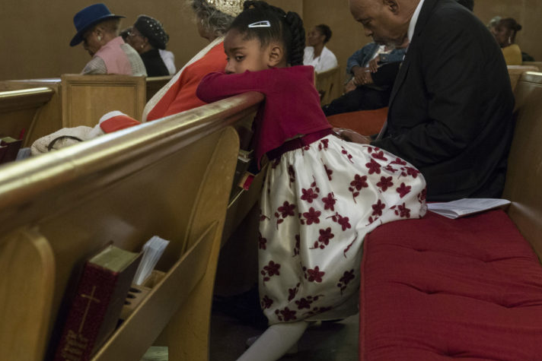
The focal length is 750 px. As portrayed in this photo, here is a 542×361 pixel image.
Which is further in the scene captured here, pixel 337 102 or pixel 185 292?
pixel 337 102

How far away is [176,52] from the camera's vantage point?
10698mm

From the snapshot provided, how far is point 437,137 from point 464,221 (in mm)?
302

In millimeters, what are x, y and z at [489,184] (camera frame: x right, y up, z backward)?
(831, -15, -2854)

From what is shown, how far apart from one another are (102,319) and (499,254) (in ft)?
4.46

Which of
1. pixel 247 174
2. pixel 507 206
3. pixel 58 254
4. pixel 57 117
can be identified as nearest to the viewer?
pixel 58 254

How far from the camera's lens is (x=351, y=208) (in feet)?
7.62

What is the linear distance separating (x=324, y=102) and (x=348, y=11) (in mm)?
3062

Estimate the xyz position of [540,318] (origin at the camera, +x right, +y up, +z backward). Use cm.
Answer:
(59, -30, -165)

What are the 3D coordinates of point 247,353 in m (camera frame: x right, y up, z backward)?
(-0.07, -0.53, -2.30)

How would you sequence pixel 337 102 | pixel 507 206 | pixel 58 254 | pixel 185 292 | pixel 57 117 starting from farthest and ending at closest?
pixel 337 102
pixel 57 117
pixel 507 206
pixel 185 292
pixel 58 254

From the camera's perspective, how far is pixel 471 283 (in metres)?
1.86

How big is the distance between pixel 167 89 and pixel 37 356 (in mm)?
2028

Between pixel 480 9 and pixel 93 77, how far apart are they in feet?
23.9

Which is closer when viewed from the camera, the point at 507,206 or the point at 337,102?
the point at 507,206

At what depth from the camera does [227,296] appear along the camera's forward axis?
130 inches

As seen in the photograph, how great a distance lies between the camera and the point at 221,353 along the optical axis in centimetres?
277

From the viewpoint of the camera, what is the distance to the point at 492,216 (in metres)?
2.61

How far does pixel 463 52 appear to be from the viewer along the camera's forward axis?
2.58 metres

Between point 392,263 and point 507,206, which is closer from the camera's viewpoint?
point 392,263

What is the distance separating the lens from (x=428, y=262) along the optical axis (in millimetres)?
1995

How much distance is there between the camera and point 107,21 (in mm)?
5262

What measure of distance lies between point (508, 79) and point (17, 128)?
1.88 metres
